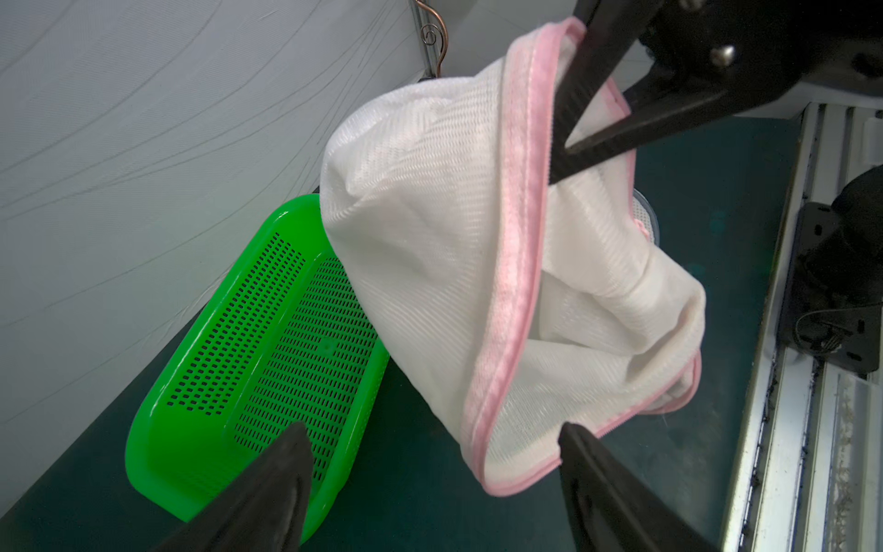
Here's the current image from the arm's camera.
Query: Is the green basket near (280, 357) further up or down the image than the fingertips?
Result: up
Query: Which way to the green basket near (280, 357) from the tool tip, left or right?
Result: left
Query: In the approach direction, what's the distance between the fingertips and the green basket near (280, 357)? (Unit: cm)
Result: 27.8
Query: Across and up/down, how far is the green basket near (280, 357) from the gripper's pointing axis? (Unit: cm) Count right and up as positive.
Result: [-22.2, -22.0]
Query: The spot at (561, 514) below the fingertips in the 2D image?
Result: yes
